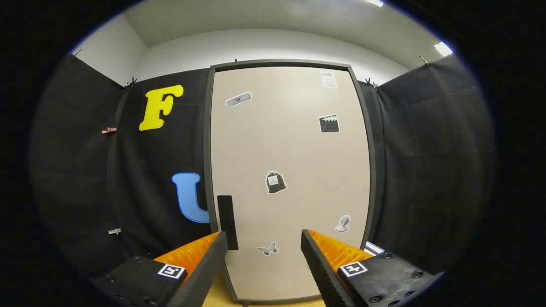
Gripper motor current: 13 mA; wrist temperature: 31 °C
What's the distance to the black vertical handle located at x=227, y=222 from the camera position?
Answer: around 11.4 inches
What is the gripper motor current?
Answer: The gripper motor current is 13 mA.
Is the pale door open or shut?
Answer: Shut
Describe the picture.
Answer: A gripper with two orange-and-black fingers faces a tall pale door with stickers and a black handle, with black curtains on both sides and yellow and blue letter shapes on the left.
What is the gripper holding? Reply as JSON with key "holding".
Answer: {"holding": null}
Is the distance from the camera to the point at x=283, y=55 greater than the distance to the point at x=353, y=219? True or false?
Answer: true
